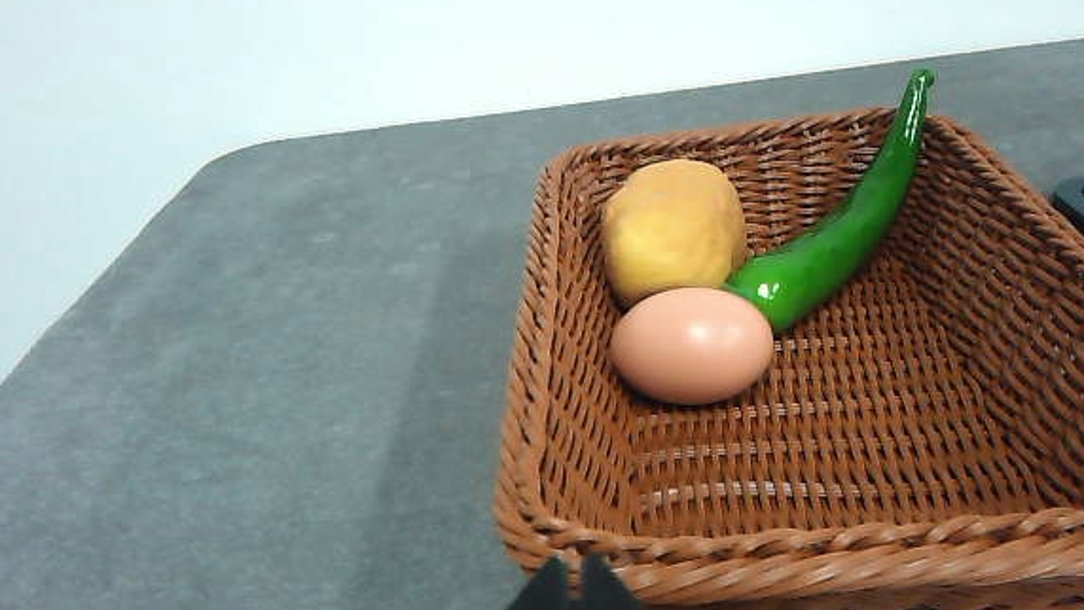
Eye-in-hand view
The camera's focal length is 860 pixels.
For the egg at <692, 345>, the width is 59 mm.
As the crow flies, the wicker basket at <846, 487> to the green chili pepper at <838, 232> is 130 mm.
The nearer to the camera, of the green chili pepper at <838, 232> and the wicker basket at <846, 487>, is the wicker basket.
